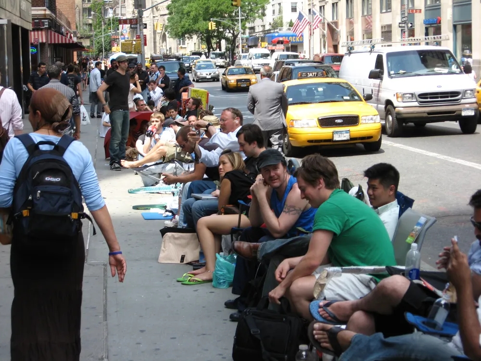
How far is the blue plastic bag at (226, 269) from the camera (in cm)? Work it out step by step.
Endpoints: (226, 255), (221, 288)
Real size ≈ 30.3 cm
Apparent size = √((226 − 221)² + (288 − 255)²) = 33 px
Focal length ≈ 690 px
Depth = focal length × real size / apparent size = 690 × 30.3 / 33 = 633.5 cm
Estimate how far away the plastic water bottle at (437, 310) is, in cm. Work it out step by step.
Endpoints: (446, 296), (432, 328)
Real size ≈ 17.4 cm
Apparent size = √((446 − 432)² + (328 − 296)²) = 35 px
Depth = focal length × real size / apparent size = 690 × 17.4 / 35 = 343.0 cm
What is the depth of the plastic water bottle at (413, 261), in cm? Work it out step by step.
Endpoints: (414, 242), (411, 280)
Real size ≈ 23.0 cm
Apparent size = √((414 − 411)² + (280 − 242)²) = 38 px
Depth = focal length × real size / apparent size = 690 × 23.0 / 38 = 417.6 cm
